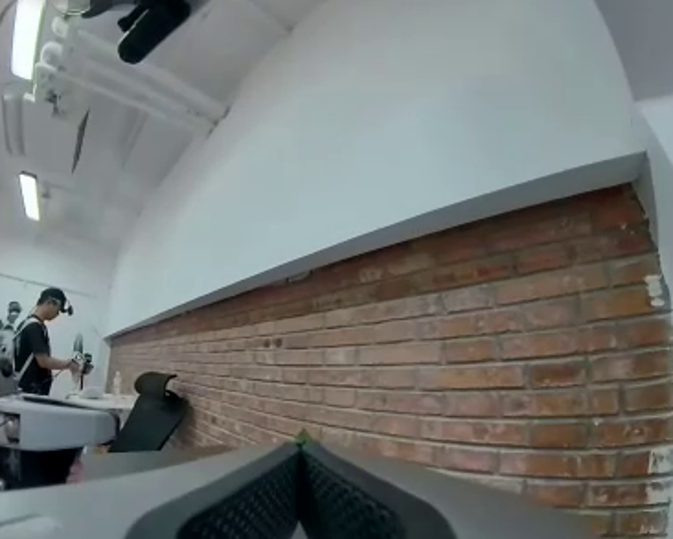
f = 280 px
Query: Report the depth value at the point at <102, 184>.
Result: Its depth is about 9.0 ft.
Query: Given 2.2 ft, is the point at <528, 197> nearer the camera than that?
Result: Yes.
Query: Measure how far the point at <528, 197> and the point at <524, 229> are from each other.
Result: Best guess: 0.3 ft.
